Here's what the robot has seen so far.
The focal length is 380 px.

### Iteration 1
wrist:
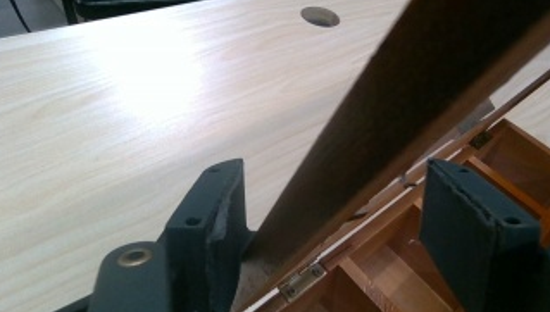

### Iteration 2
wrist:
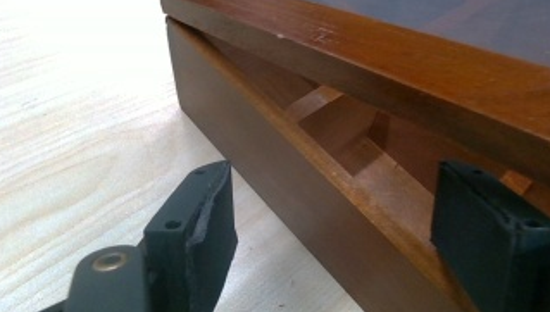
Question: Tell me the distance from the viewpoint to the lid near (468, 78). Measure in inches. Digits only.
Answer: 3

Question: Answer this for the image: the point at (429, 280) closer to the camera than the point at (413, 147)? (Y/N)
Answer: Y

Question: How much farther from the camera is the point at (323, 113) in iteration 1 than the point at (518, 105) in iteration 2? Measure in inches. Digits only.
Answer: 11

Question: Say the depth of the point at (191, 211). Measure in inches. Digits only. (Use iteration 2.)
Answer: 3

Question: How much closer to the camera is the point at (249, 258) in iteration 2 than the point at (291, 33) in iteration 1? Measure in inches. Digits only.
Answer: 11

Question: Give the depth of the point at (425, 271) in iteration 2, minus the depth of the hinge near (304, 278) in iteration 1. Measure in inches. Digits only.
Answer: -3

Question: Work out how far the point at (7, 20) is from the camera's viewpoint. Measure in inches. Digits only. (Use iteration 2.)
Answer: 8

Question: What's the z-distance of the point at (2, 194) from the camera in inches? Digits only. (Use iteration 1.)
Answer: 10

